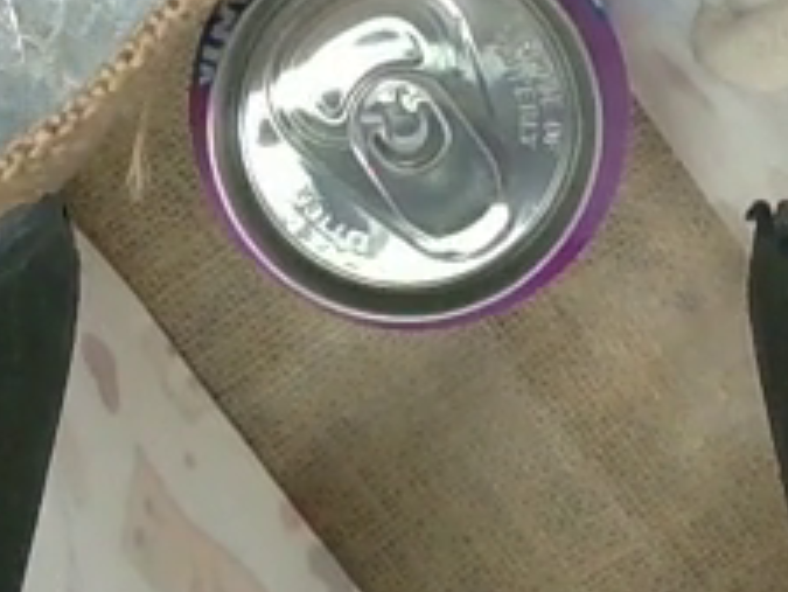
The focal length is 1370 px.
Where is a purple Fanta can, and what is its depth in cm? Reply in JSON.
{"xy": [411, 124], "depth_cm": 18.7}
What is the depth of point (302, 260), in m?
0.190
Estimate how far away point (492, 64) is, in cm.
18.6
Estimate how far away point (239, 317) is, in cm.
30.3
